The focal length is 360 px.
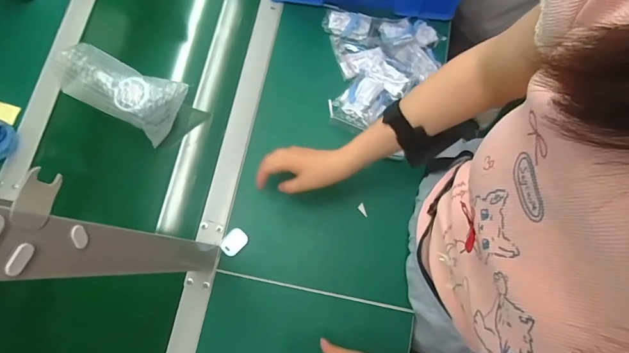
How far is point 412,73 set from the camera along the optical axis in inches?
22.64

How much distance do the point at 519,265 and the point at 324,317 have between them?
0.368 meters

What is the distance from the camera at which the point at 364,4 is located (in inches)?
24.57

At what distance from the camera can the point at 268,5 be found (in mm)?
641

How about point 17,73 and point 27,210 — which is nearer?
point 27,210

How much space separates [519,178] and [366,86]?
15.52 inches

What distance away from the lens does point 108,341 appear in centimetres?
79.0

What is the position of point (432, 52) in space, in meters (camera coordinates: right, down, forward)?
(0.197, -0.208, 0.597)

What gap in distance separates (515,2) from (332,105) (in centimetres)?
71.4

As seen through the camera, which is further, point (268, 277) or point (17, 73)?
point (17, 73)

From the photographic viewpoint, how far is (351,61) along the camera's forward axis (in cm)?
60.3

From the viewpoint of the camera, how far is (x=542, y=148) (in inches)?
7.46

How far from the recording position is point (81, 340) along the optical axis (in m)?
0.762

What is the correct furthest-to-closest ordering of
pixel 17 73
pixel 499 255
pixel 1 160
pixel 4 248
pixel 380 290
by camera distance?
pixel 17 73 → pixel 1 160 → pixel 380 290 → pixel 499 255 → pixel 4 248

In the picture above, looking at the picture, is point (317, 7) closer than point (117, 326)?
Yes

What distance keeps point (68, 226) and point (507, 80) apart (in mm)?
391

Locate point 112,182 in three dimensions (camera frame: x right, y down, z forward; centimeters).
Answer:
(-43.4, 1.3, 77.0)

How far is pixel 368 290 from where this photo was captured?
0.525m

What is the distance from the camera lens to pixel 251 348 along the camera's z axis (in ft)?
1.717

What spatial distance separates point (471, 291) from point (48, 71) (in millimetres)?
686

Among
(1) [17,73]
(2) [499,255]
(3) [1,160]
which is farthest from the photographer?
(1) [17,73]

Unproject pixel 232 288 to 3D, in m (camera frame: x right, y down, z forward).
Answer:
(-0.123, 0.167, 0.535)

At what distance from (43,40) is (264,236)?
0.699 metres
